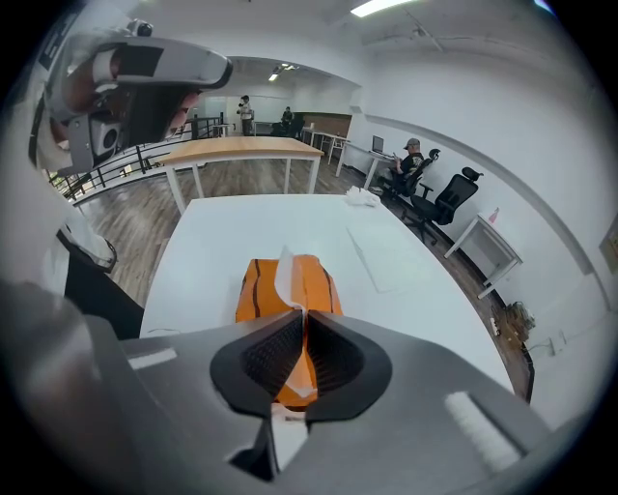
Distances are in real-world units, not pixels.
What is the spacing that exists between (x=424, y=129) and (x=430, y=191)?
1.017 meters

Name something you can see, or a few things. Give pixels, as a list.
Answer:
- flat clear sheet (381, 256)
- white tissue (284, 276)
- box (313, 280)

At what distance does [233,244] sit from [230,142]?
1179 mm

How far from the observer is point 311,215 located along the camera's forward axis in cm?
32.8

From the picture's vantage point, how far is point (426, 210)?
1375 millimetres

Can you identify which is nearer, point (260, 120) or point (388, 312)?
point (388, 312)

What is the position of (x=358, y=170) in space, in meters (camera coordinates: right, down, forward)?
(1.178, -1.687, 3.183)

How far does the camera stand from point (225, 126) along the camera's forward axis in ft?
9.657

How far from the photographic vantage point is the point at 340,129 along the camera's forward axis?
3.143m

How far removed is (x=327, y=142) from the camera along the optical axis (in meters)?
3.564

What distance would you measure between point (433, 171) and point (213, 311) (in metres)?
2.768

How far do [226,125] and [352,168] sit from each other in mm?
3543

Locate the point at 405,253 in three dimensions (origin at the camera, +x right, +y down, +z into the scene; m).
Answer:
(0.211, 0.027, 0.287)

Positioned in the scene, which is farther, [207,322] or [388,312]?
[388,312]

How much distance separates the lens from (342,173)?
2933mm

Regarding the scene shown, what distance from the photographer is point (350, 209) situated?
380 mm

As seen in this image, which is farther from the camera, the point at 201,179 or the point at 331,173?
the point at 331,173

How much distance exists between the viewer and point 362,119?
2.533m
